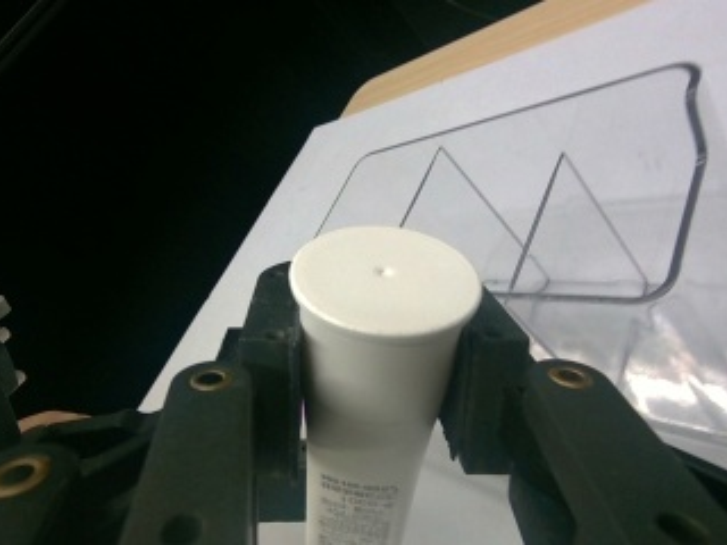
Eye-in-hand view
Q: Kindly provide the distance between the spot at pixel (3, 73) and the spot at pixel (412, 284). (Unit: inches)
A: Around 42.5 inches, point to point.
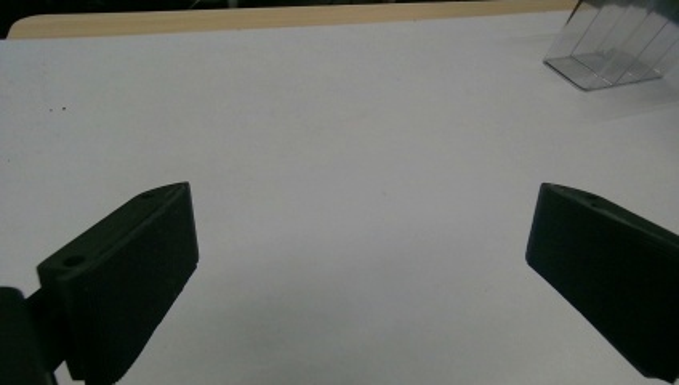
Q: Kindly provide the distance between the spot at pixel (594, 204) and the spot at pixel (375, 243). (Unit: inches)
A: Around 4.9 inches, point to point.
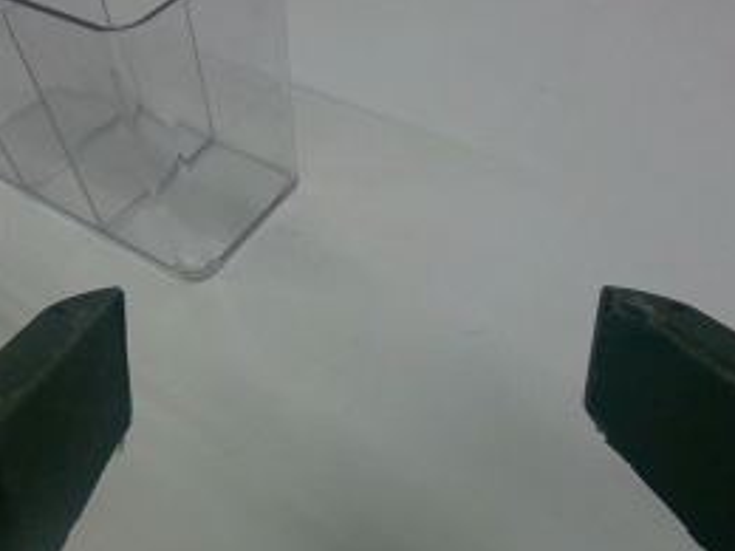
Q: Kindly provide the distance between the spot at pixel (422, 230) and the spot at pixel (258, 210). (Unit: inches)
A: Around 2.2 inches, point to point.
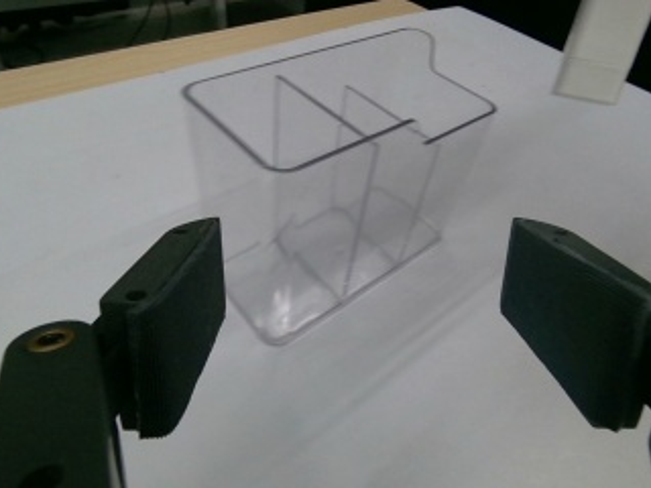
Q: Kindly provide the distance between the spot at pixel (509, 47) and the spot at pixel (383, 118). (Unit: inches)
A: Around 13.8 inches, point to point.
